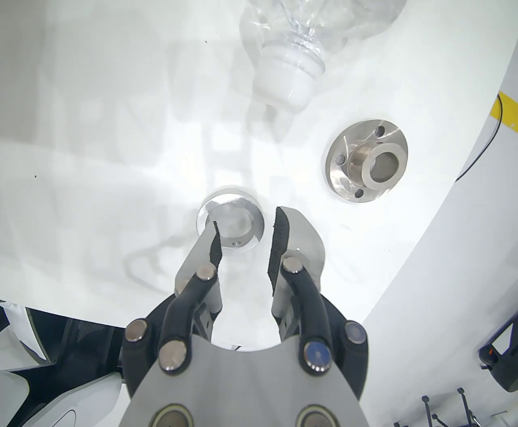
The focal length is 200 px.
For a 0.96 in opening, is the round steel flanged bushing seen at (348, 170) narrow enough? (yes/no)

no

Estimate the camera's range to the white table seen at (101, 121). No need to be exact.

I'd say 13 cm.

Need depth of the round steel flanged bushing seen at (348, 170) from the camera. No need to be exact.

Somewhere near 14 cm.

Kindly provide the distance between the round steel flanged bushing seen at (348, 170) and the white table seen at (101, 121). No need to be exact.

The distance is about 17 cm.

